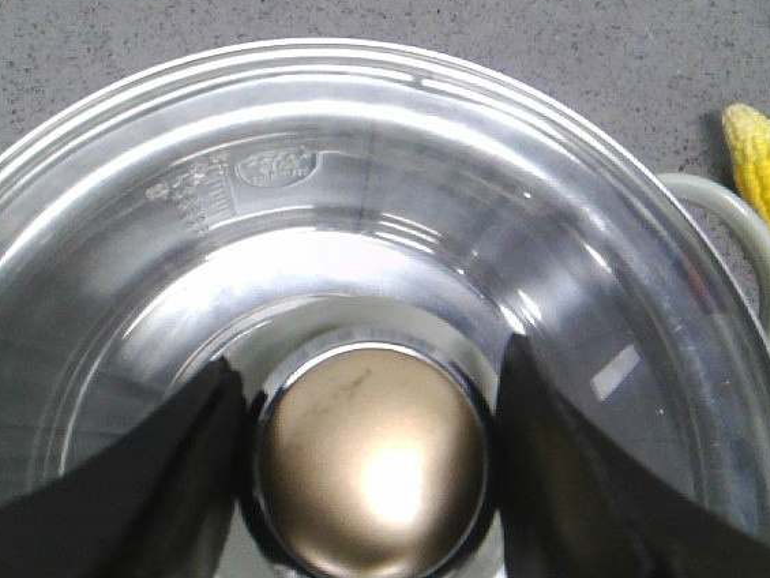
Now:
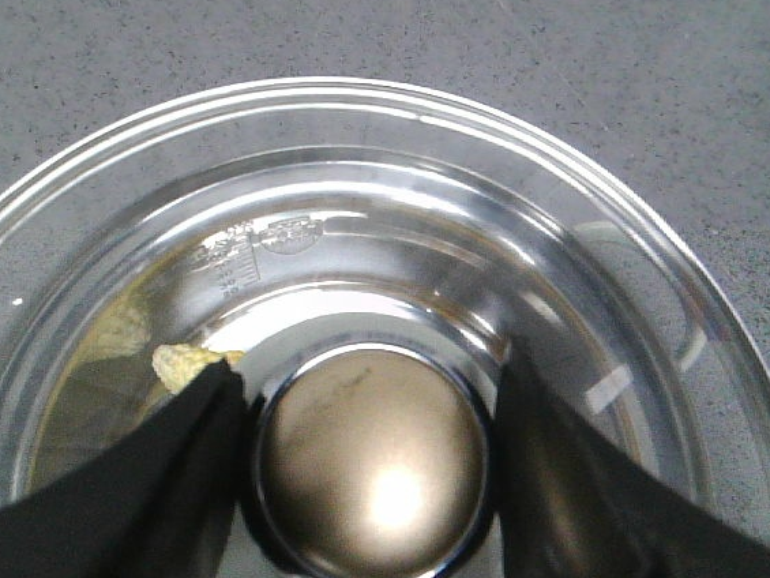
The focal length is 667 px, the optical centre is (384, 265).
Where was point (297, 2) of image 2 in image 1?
out of view
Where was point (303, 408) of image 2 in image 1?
moved
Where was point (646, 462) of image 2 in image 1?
[732, 512]
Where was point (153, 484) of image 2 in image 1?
on the gripper
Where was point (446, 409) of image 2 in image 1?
moved
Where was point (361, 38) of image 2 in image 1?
out of view
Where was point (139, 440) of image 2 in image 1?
on the gripper
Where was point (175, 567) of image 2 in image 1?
on the gripper
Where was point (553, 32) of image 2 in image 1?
out of view
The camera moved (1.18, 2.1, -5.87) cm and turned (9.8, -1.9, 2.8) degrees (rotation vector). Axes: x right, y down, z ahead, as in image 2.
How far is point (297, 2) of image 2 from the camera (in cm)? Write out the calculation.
Same point in image 1: out of view, so can't triangulate
Depth by eye ≈ 50.0 cm
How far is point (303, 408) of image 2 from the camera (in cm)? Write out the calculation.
Same point in image 1: it moved, so can't triangulate
Depth by eye ≈ 10.9 cm
